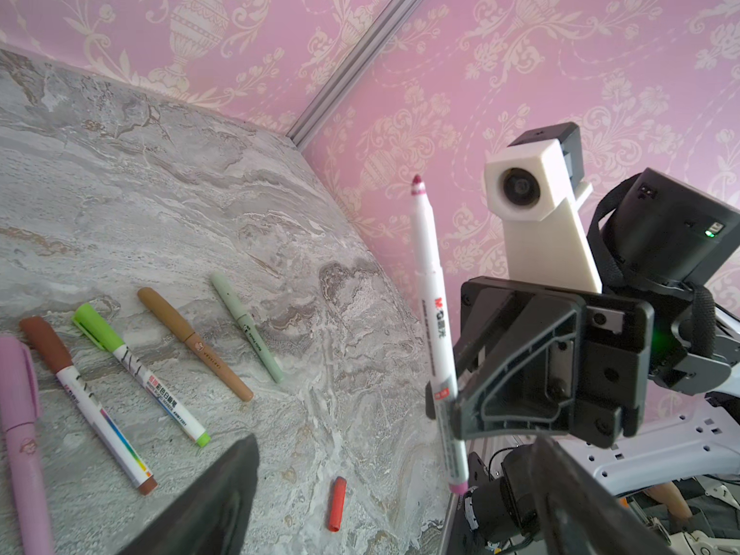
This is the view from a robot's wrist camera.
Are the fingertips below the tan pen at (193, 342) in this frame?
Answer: yes
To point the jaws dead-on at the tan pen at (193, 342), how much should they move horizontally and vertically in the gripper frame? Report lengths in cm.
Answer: left: 18.8 centimetres / down: 10.7 centimetres
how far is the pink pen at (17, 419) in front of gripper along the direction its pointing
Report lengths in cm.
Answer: 7.4 centimetres
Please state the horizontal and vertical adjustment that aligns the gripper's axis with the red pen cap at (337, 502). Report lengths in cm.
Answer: left: 5.6 centimetres / down: 24.9 centimetres
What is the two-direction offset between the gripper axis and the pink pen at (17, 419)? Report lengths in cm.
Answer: left: 22.7 centimetres / down: 7.7 centimetres
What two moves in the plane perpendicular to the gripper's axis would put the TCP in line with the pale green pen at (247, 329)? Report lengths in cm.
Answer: left: 16.2 centimetres / down: 13.0 centimetres
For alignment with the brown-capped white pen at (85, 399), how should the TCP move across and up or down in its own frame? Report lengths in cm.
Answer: left: 21.4 centimetres / down: 8.9 centimetres
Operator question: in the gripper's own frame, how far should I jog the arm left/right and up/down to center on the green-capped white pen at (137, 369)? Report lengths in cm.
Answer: left: 20.5 centimetres / down: 9.6 centimetres
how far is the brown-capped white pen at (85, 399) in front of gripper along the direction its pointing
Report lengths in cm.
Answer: 10.0 centimetres
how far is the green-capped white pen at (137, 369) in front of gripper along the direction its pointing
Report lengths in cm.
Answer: 13.4 centimetres
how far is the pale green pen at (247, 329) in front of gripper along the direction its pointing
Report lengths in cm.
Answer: 22.9 centimetres
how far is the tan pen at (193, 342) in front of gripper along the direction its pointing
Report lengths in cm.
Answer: 17.9 centimetres
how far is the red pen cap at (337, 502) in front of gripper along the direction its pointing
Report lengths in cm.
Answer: 12.5 centimetres
